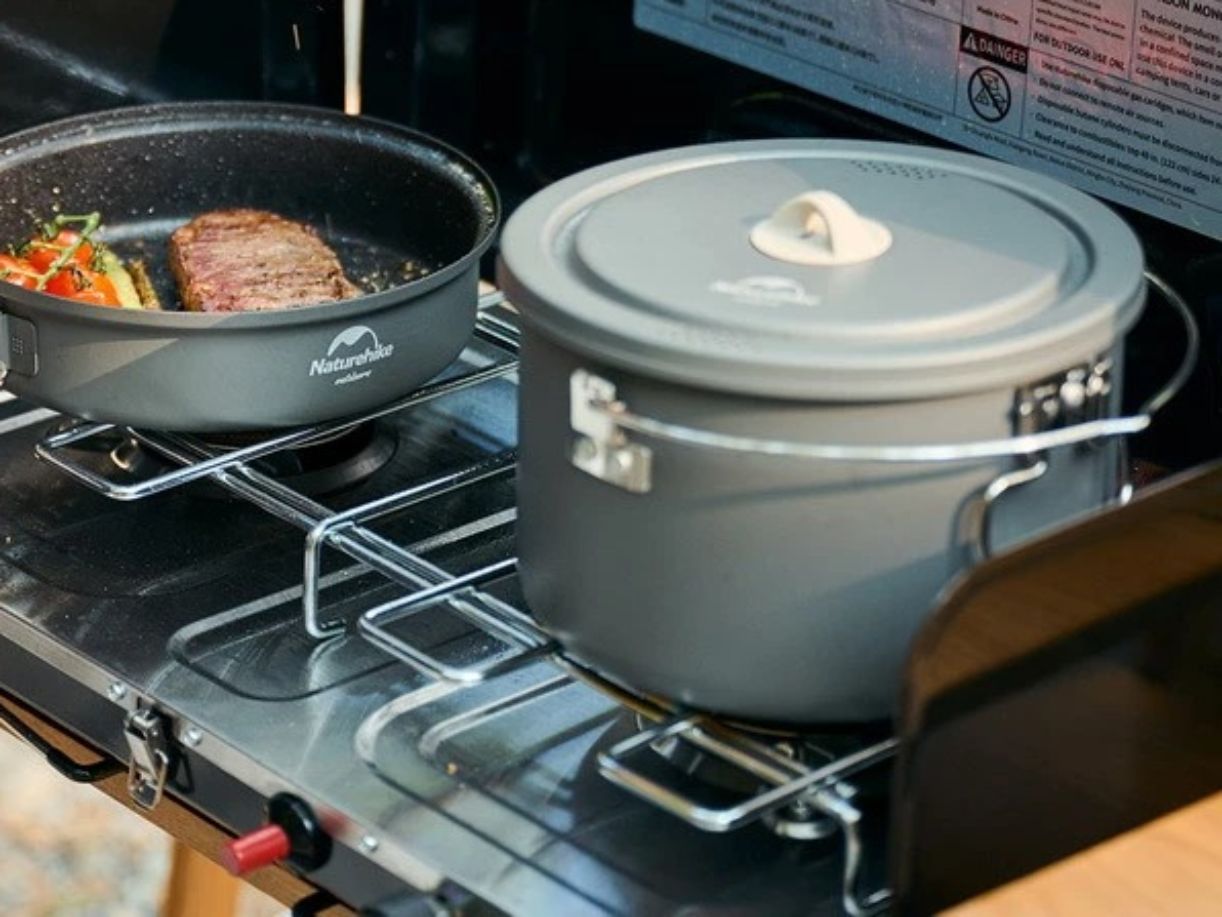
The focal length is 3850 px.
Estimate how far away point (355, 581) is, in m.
1.357
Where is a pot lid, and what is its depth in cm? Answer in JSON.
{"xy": [825, 269], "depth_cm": 118.0}
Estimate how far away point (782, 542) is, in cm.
115.2
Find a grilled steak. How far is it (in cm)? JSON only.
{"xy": [253, 263], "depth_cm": 146.4}
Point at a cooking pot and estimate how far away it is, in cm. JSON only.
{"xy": [165, 349], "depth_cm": 132.4}
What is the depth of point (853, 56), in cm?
148.0
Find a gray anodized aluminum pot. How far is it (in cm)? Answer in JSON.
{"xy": [794, 370], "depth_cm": 112.3}
